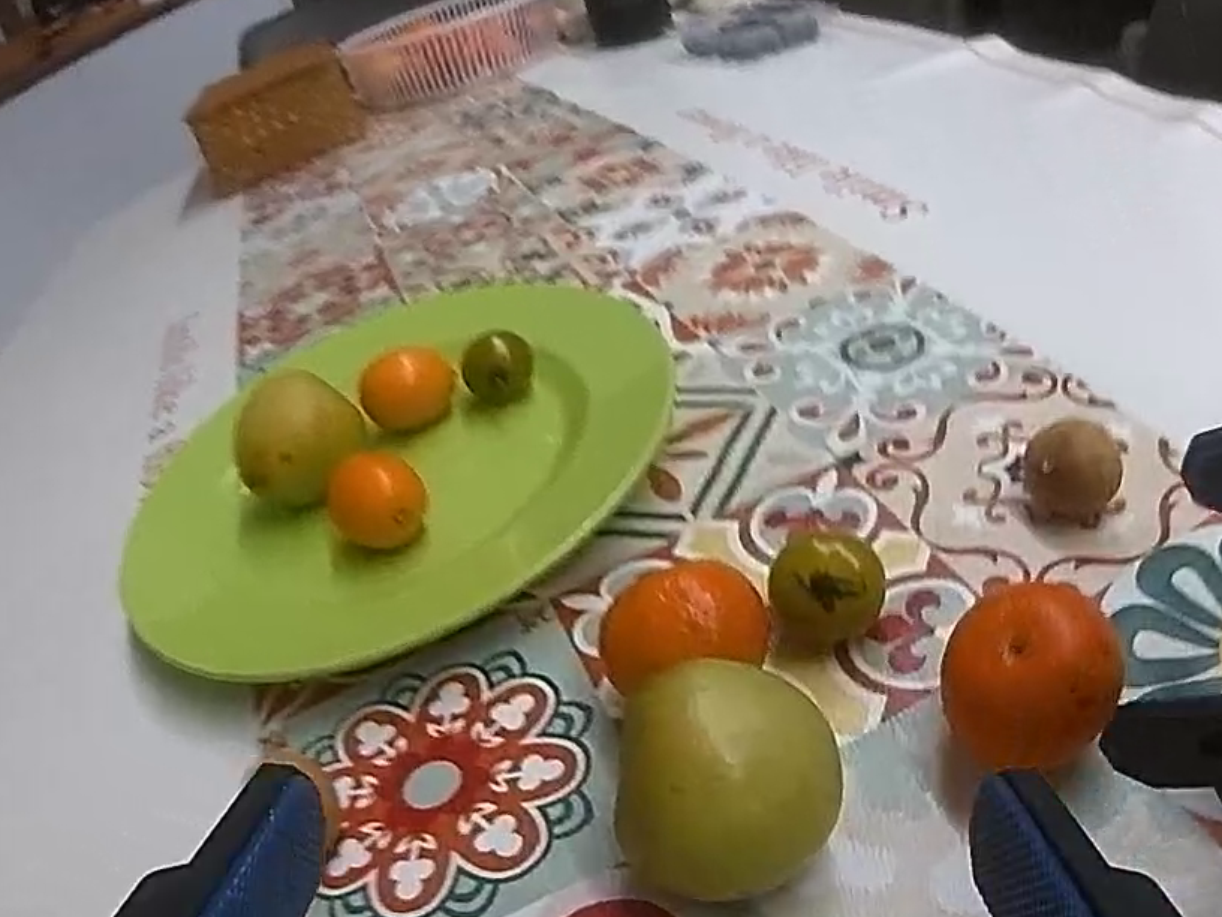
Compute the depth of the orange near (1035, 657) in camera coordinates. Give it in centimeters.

Around 17.6 cm.

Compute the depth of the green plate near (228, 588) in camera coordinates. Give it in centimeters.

Around 30.1 cm.

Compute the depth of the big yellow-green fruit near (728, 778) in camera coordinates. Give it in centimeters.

Around 16.4 cm.

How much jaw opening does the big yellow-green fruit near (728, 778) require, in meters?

About 0.044 m.

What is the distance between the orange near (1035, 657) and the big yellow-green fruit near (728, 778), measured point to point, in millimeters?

It comes to 68 mm.

